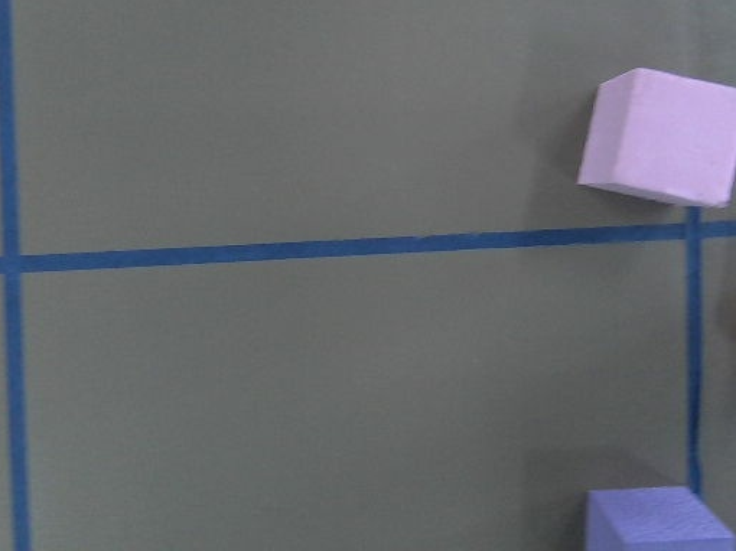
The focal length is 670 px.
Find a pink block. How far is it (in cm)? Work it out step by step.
Location: (664, 140)
Opposite edges: (652, 198), (679, 77)
Size in the image = √((679 − 652)² + (198 − 77)²) = 124 px
Real size ≈ 6.4 cm
Depth = focal length × real size ÷ size in the image = 670 × 6.4 ÷ 124 = 34.6 cm
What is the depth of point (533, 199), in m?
0.40
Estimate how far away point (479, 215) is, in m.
0.40
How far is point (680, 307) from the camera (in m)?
0.41
